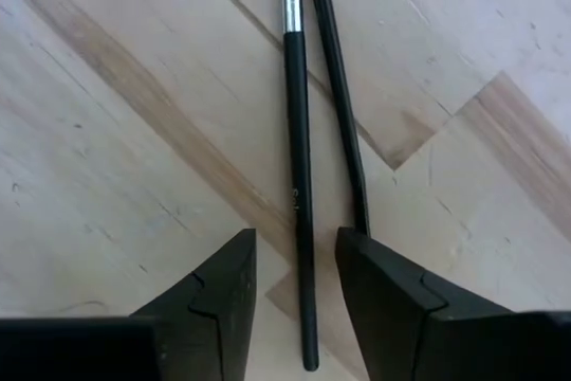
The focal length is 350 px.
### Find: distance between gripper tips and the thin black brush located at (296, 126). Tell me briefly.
The gap is 3.9 centimetres.

